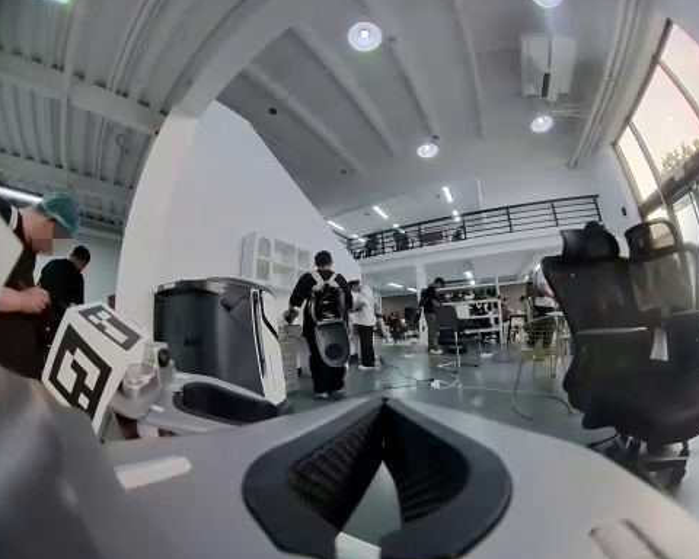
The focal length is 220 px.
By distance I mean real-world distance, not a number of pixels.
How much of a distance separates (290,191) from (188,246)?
72.80 inches

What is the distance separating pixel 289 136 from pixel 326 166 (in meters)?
1.578

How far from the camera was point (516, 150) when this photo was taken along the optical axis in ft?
14.581

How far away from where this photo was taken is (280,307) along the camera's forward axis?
9.534 ft

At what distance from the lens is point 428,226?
6212mm

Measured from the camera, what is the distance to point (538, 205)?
418.6cm

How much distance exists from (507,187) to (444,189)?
2.115m

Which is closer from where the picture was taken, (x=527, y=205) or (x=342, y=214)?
(x=527, y=205)

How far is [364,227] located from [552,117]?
6933mm

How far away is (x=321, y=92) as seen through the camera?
4327 mm

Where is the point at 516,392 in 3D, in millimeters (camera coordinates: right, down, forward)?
(1582, 1102, 1597)

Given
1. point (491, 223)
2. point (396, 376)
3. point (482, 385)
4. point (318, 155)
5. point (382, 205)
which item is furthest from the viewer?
point (382, 205)

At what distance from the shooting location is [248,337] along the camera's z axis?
123.7 cm

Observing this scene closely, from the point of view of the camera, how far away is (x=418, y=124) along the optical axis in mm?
5047

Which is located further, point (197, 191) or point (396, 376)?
point (396, 376)

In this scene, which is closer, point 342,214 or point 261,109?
point 261,109

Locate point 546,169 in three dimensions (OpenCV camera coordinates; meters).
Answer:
(5.035, -3.025, 4.063)

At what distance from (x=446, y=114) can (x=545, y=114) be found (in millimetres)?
2453

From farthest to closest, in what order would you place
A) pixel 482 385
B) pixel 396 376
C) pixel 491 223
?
1. pixel 491 223
2. pixel 396 376
3. pixel 482 385

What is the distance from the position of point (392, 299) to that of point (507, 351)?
3914 mm

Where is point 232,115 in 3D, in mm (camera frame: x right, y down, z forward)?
(-1637, -2179, 2482)

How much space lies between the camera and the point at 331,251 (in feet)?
13.540

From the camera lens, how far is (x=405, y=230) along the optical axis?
256.15 inches
